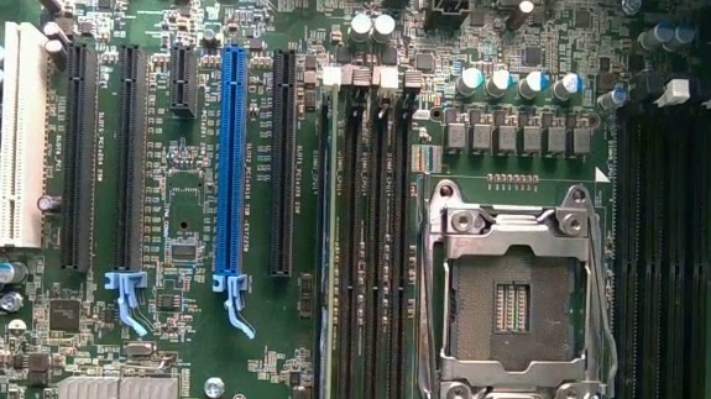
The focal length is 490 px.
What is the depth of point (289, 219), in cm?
19.6
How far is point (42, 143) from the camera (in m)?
0.20
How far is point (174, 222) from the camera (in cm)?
19.9
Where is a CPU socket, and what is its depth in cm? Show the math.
Position in the image: (516, 339)
Edge pixels: (419, 305), (605, 307)
Span in the image = sqrt((605 - 419)^2 + (307 - 305)^2) = 186 px
Actual span ≈ 7.7 cm
Distance from the camera = focal length * actual span / span in the image = 490 * 7.7 / 186 = 20.3 cm
